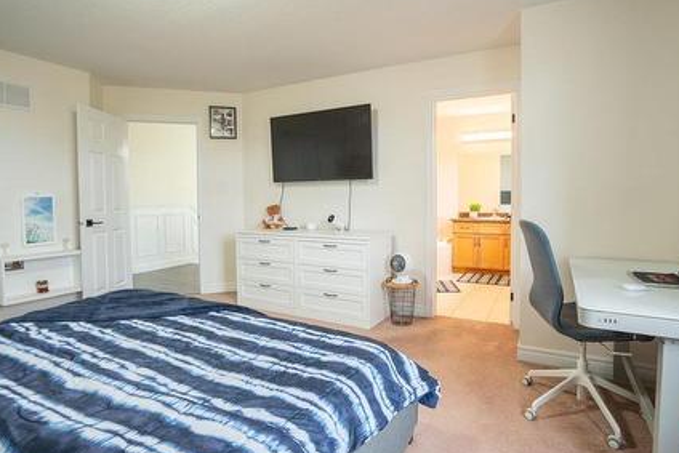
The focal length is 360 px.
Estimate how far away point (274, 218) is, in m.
4.072
